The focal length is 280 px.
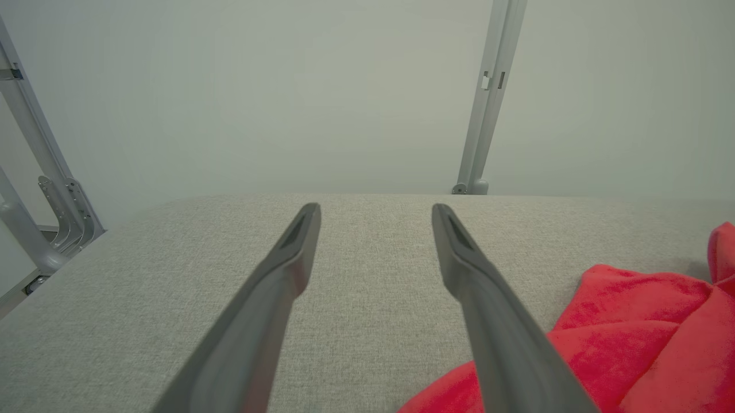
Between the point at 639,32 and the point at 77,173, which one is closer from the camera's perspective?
the point at 639,32

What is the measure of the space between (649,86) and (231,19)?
90.4cm

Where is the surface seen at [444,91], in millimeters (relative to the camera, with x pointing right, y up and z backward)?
(166, 228, -596)

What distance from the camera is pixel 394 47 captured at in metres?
0.552

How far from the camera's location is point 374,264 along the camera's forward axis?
260 millimetres

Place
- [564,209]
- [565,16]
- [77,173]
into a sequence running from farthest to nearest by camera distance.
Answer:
[77,173]
[565,16]
[564,209]

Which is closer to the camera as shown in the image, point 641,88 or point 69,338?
point 69,338

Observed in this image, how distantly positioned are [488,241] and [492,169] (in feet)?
1.525

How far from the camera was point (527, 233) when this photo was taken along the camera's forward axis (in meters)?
0.311

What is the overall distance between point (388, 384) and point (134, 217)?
38.2 centimetres

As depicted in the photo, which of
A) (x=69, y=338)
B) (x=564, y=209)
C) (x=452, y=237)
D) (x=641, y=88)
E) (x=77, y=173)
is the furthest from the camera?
(x=77, y=173)

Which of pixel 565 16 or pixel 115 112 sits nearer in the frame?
pixel 565 16

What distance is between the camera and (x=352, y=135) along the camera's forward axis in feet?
2.099

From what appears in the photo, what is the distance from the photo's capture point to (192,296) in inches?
9.05

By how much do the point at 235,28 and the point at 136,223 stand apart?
409mm

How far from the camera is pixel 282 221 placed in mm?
323

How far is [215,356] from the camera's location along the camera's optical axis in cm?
5.4

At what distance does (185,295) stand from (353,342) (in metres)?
0.149

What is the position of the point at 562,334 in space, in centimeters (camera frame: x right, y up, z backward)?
(12.2, -8.6, -17.0)

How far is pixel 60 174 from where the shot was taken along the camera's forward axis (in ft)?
2.189

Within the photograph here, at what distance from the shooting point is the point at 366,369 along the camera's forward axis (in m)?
0.179

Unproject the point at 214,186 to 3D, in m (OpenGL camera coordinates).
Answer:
(-0.387, 0.029, -0.699)

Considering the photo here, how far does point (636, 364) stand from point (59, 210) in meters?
1.149
